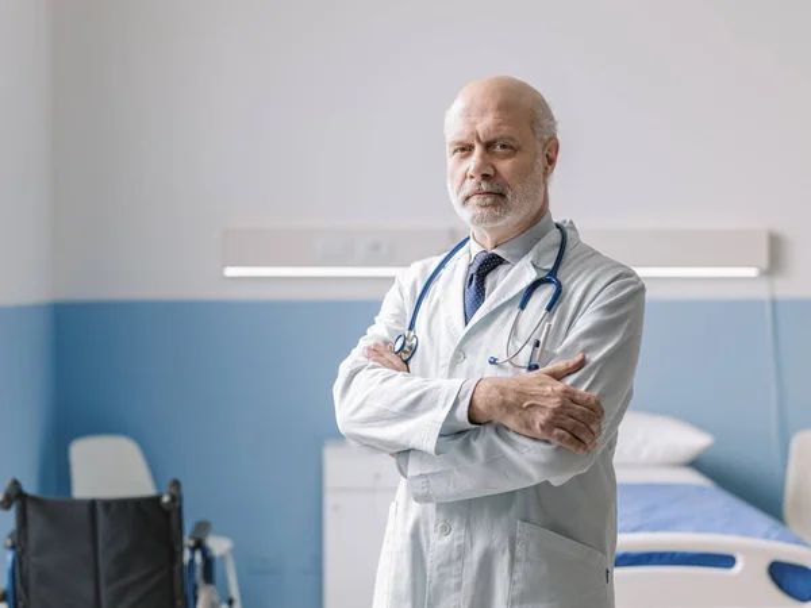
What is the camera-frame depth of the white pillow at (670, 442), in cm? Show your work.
Edges: (617, 438), (714, 438)
True size across the view ≈ 35.3 cm
Size in the image = 714 − 617 = 97 px
Focal length ≈ 1110 px
Depth = focal length × true size / size in the image = 1110 × 35.3 / 97 = 403.9 cm
